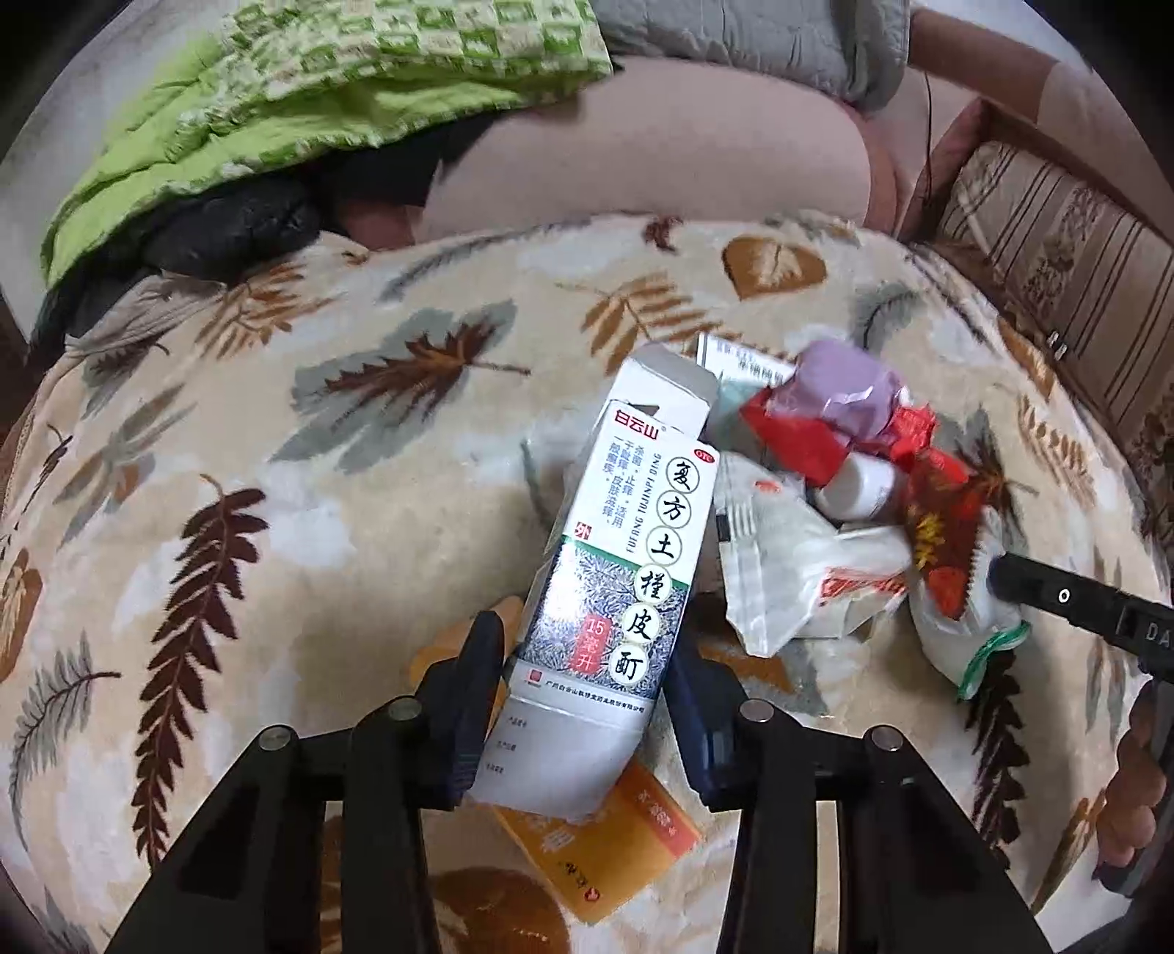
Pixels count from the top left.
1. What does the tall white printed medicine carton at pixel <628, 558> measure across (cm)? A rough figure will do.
about 4 centimetres
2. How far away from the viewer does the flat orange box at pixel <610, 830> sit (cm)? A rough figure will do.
about 11 centimetres
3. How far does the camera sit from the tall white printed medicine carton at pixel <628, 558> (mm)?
about 108 millimetres
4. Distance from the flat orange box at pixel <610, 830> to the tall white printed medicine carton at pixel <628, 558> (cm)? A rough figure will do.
about 8 centimetres
